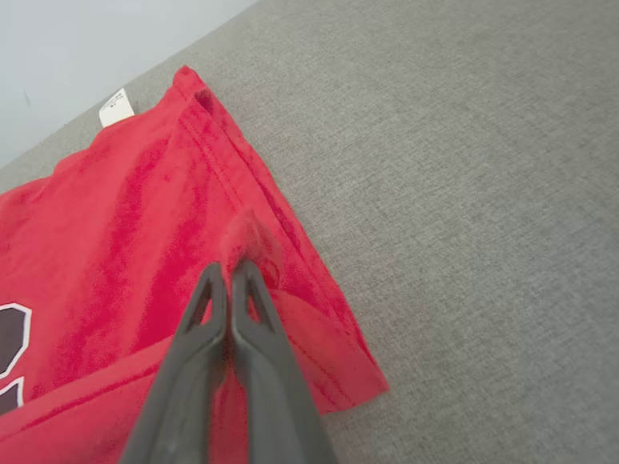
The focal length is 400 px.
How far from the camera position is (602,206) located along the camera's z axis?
155 millimetres

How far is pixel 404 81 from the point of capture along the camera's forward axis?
0.22m

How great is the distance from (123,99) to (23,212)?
0.385 ft

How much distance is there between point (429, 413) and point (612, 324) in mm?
62

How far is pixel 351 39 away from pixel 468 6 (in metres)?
0.07

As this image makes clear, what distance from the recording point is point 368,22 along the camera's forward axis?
27.4 centimetres

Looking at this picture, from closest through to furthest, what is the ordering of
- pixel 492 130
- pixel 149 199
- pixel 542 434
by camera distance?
pixel 542 434 → pixel 492 130 → pixel 149 199

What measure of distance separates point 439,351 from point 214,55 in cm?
29.0

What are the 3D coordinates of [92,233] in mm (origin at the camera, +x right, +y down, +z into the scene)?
(-122, 0, 206)

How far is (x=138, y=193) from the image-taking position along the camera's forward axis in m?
0.22

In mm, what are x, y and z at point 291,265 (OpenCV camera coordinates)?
(-7, 13, 158)

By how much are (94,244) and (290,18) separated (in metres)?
0.23

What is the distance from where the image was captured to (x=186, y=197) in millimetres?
204

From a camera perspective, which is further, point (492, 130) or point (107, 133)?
point (107, 133)

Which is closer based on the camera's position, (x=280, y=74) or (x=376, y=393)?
(x=376, y=393)

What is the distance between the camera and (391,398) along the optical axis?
0.13 meters

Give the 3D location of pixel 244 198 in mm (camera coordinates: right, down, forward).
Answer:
(-32, -17, 192)

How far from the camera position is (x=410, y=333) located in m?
0.14

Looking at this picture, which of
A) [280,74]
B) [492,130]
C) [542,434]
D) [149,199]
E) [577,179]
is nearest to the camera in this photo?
[542,434]

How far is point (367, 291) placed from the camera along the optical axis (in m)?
0.16

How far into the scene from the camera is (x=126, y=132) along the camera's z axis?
0.27 meters

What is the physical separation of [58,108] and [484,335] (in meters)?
0.57

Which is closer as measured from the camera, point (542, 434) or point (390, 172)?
point (542, 434)
